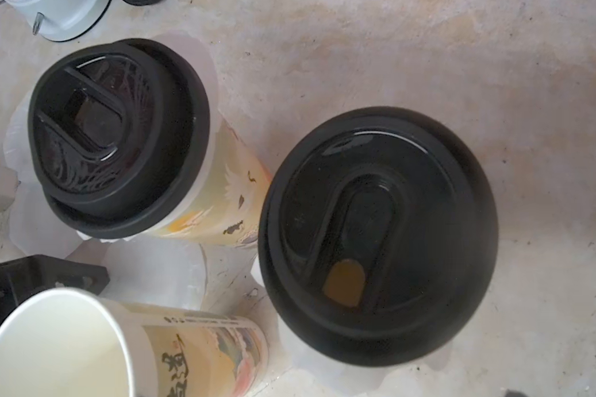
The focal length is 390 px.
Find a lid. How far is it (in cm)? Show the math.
Location: (380, 212)
Opposite edges: (261, 223), (495, 250)
Apparent size = sqrt((495 - 261)^2 + (250 - 223)^2) = 236 px
Actual size ≈ 8.0 cm
Distance = focal length * actual size / apparent size = 390 * 8.0 / 236 = 13.2 cm
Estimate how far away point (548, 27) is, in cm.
32.2
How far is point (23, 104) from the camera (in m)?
0.447
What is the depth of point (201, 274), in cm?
34.8
